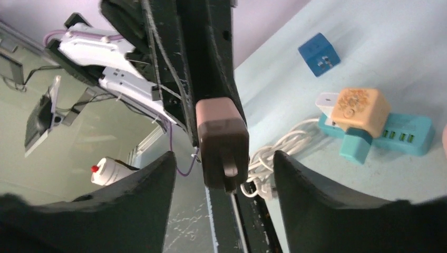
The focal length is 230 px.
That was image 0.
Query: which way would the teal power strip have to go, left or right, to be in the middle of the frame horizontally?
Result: Left
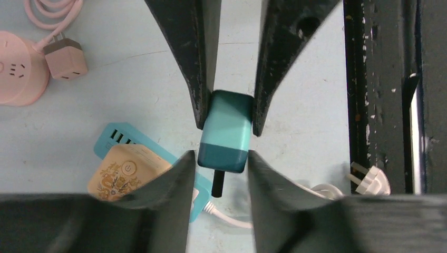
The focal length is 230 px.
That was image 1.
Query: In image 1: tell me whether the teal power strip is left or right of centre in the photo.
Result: Left
